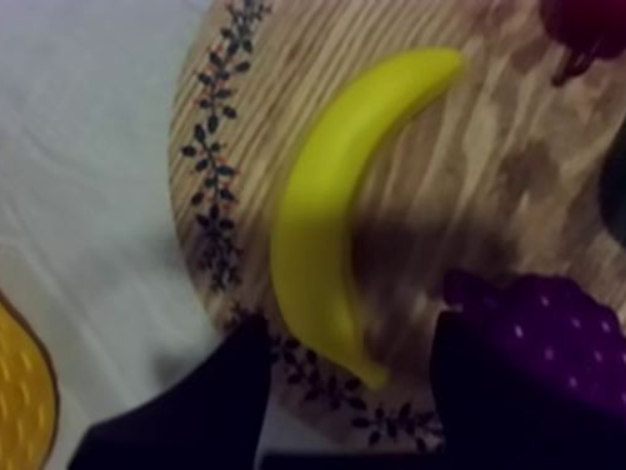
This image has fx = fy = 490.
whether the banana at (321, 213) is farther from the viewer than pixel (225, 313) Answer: Nope
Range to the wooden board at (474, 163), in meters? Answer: 0.224
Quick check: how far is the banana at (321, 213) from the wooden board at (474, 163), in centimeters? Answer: 8.1
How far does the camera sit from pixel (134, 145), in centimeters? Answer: 25.3
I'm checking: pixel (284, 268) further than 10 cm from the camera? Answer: Yep
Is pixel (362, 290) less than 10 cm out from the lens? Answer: Nope
